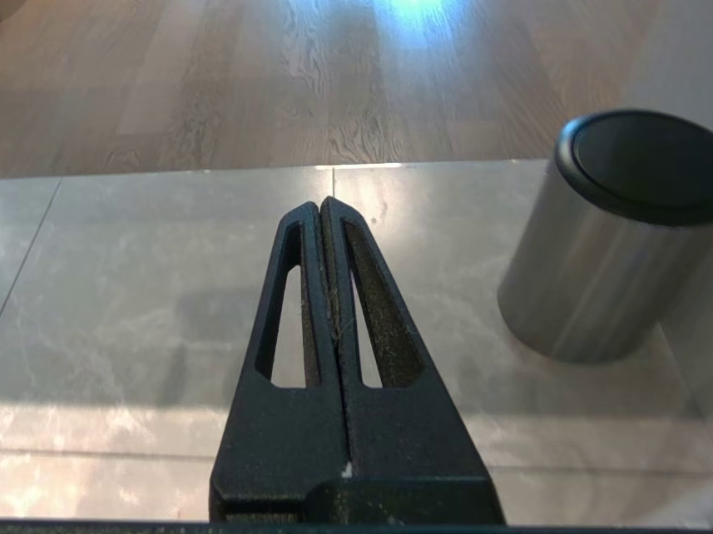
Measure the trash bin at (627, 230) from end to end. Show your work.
Real span ≈ 33.2 cm
Endpoints: (574, 361), (673, 117)
Span in the image = √((673 - 574)² + (361 - 117)²) = 263 px
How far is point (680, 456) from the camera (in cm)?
65.4
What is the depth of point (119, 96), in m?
1.25
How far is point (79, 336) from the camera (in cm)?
85.3
